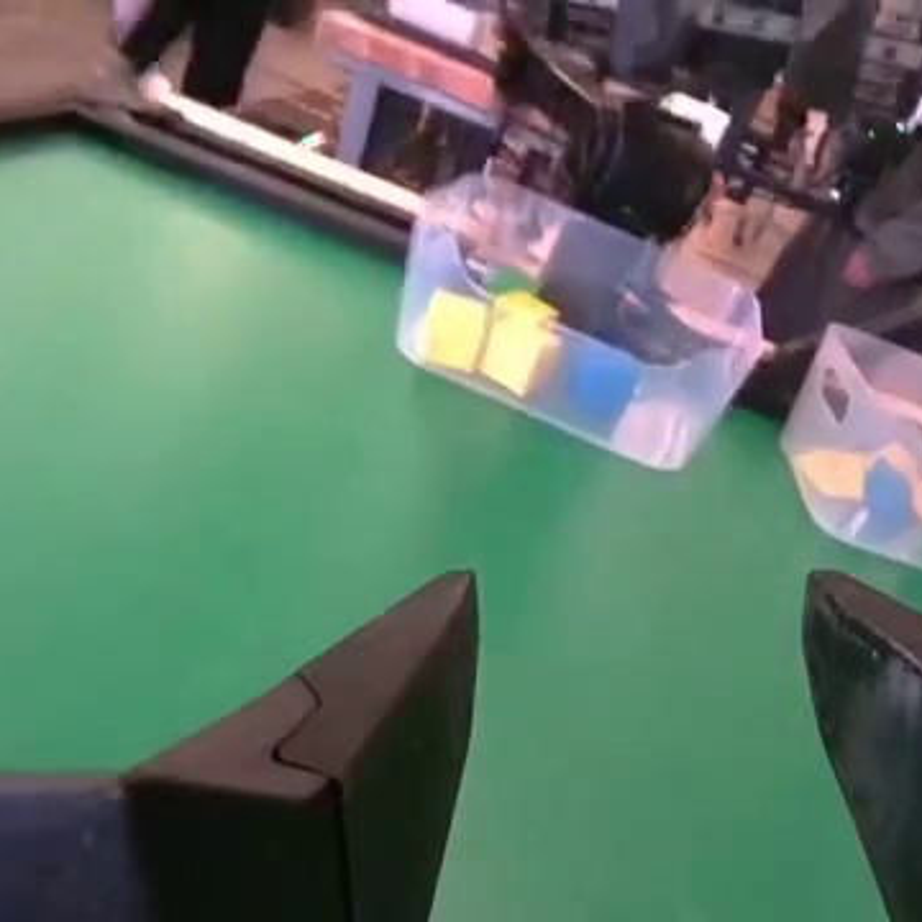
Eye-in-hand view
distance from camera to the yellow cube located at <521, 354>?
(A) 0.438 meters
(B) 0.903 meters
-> A
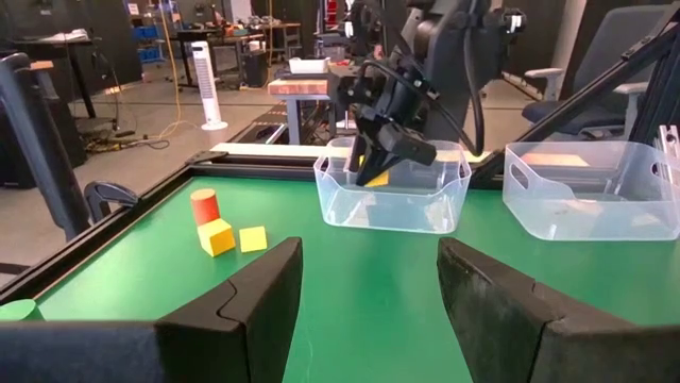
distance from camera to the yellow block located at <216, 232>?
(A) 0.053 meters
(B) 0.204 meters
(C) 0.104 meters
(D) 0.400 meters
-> D
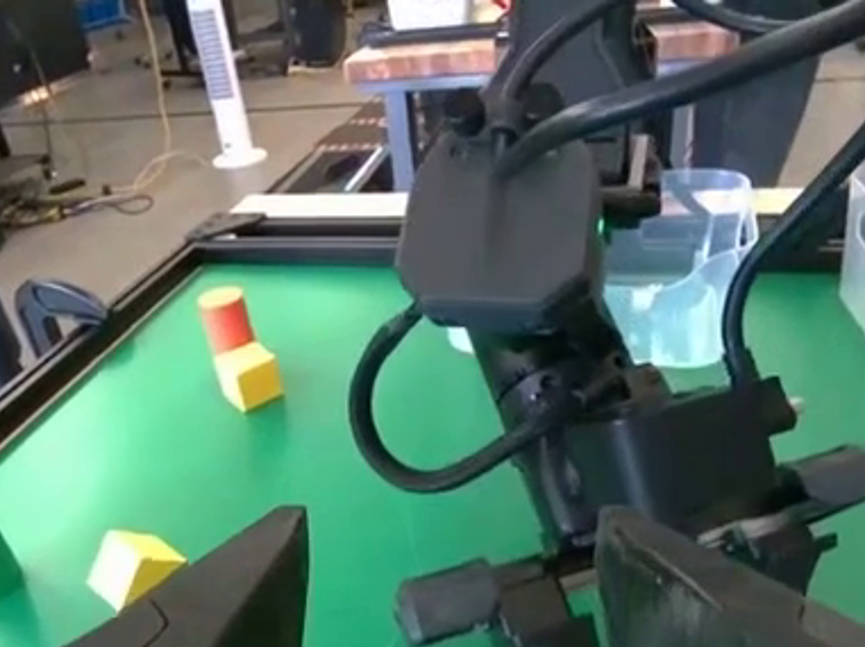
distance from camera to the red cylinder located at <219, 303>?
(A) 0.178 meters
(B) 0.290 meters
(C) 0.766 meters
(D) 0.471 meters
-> D
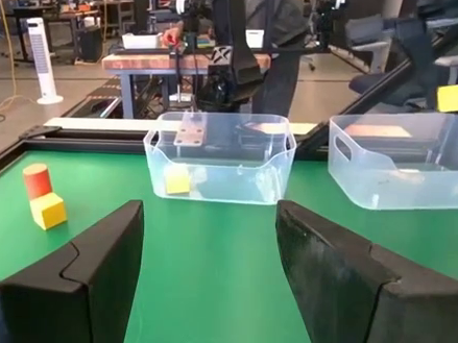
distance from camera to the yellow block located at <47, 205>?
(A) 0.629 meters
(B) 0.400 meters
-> B
